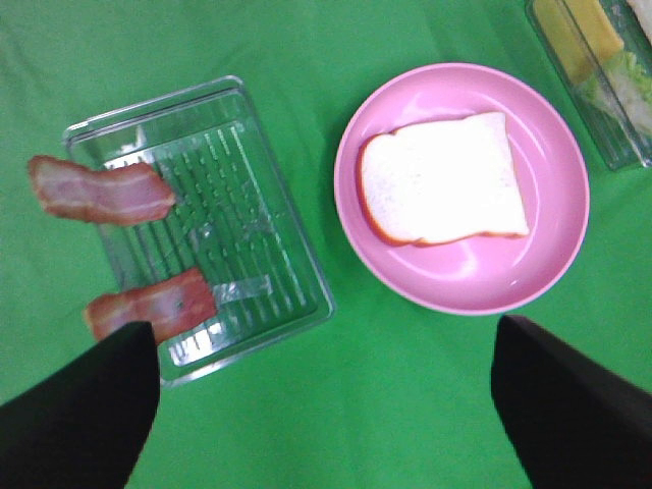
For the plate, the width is 0.21 meters.
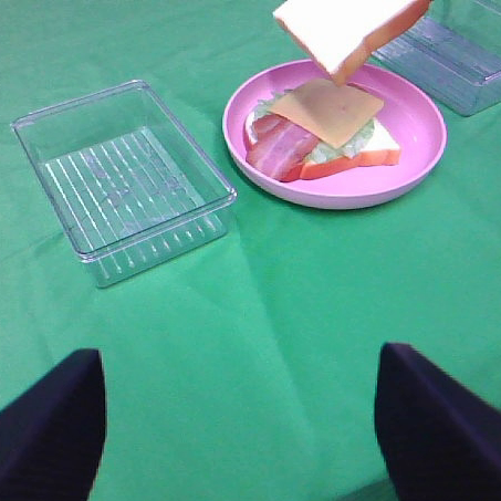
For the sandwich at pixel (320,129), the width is 0.13 meters.
